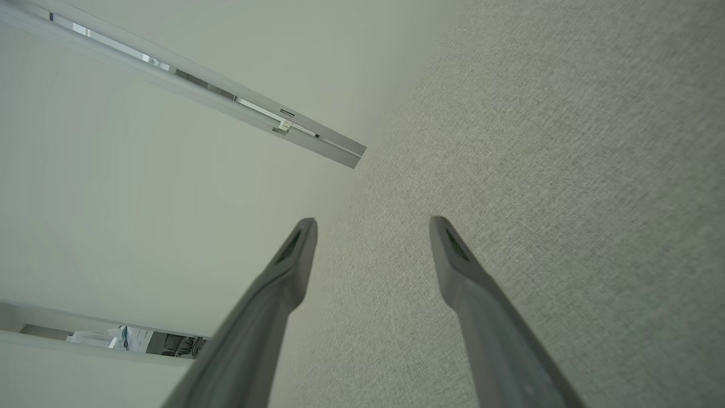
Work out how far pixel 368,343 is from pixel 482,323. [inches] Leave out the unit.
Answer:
8
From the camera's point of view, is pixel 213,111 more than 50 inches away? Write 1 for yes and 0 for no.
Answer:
0
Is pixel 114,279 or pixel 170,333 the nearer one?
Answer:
pixel 114,279
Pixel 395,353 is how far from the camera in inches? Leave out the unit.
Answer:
9
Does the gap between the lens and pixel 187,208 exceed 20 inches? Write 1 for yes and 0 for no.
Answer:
1
